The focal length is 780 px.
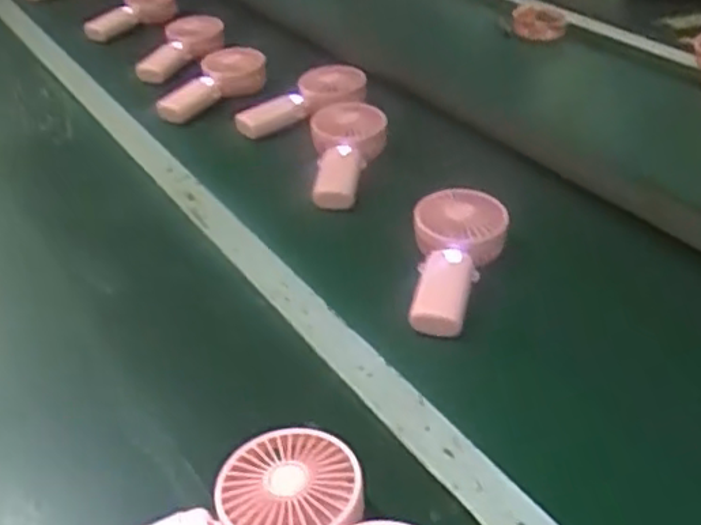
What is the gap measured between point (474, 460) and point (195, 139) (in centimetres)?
66.2

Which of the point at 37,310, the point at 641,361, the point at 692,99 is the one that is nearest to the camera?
the point at 641,361

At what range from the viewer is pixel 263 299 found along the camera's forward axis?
0.678 metres

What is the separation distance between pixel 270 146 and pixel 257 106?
82 mm

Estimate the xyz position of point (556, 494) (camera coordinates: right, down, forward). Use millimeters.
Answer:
(164, 185, 622)

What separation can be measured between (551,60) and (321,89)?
45.4 cm

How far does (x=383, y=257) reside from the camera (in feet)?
3.612

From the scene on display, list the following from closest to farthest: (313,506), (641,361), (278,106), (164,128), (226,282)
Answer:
(313,506) < (641,361) < (226,282) < (278,106) < (164,128)

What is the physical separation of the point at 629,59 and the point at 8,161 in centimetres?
92.1

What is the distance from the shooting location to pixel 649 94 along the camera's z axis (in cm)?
120.3

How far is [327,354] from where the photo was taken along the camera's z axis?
2.044 ft

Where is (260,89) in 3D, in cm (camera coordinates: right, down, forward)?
(-12.9, -24.9, 112.1)

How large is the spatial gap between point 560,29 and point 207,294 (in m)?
0.789

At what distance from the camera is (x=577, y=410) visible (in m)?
0.617

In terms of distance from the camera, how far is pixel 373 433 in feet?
1.844

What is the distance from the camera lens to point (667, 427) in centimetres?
60.3

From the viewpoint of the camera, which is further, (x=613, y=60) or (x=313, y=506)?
(x=613, y=60)

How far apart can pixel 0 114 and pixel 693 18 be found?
3.581ft

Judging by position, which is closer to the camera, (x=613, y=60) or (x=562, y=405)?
(x=562, y=405)

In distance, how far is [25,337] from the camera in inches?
52.74

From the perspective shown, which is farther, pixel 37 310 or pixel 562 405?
pixel 37 310

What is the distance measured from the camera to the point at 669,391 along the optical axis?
60.2cm

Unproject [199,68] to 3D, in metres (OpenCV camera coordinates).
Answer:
(-0.209, -0.269, 1.086)
